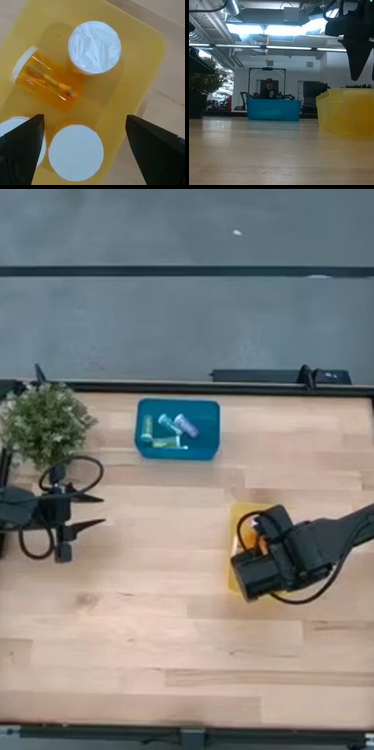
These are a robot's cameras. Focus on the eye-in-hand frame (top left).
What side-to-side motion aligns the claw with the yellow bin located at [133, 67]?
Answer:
Right by 6.6 cm
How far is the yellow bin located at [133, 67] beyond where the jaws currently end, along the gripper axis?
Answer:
~10.8 cm
